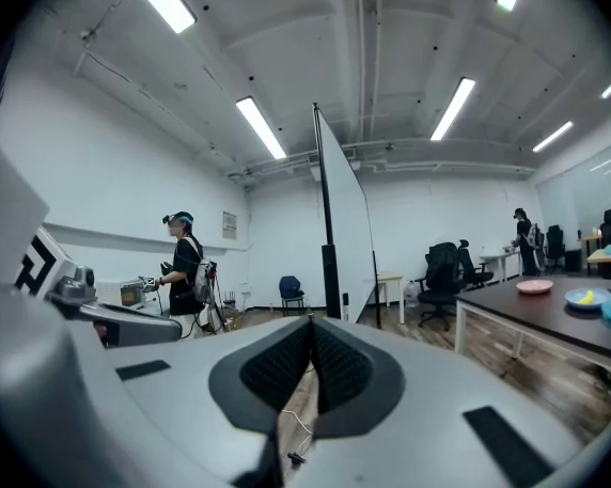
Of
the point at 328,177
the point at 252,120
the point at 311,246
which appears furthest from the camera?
the point at 311,246

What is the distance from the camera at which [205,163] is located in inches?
101.12

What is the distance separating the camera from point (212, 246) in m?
2.687

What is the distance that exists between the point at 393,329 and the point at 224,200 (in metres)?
3.748

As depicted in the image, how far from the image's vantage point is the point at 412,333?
1712mm

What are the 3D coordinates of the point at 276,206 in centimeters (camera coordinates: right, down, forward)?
(-69.5, -87.5, 370.1)

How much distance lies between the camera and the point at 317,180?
3405 mm

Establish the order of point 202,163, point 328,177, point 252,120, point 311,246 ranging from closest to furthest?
1. point 328,177
2. point 252,120
3. point 202,163
4. point 311,246

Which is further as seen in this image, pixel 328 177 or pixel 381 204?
pixel 381 204

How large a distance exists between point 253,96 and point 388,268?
3779mm

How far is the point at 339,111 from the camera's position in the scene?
2.152 metres

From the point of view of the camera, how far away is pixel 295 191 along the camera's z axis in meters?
3.647

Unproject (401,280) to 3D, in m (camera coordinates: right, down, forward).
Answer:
(1.409, 0.552, 2.141)

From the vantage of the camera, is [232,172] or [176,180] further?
[232,172]

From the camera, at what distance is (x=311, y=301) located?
11.000ft

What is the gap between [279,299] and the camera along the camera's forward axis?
349.0 centimetres

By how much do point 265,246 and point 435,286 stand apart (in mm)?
3385

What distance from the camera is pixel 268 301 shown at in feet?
11.583

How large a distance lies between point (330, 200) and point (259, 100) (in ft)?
8.366

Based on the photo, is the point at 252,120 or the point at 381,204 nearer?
the point at 252,120

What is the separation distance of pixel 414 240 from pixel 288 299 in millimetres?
2790

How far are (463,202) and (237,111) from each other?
480.3cm

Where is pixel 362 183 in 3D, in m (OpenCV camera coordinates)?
(1.248, -1.335, 3.259)
